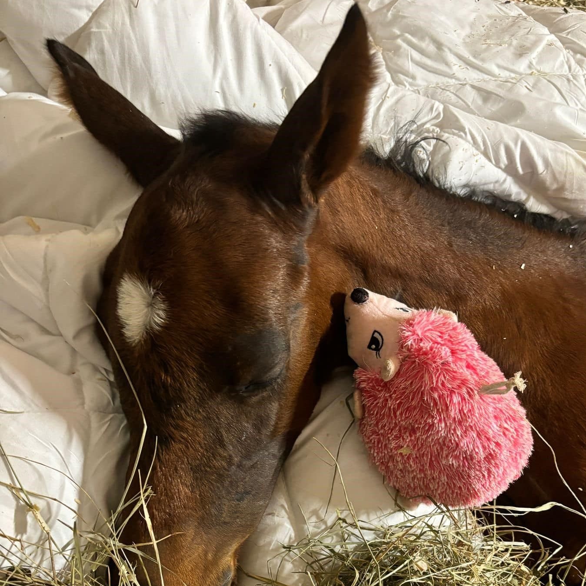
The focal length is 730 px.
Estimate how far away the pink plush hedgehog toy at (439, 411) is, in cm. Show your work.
Opposite edges: (438, 309), (439, 504)
True size ≈ 13.2 cm
Size in the image = √((439 - 438)² + (504 - 309)²) = 195 px
Distance = focal length × true size / size in the image = 730 × 13.2 / 195 = 49.4 cm
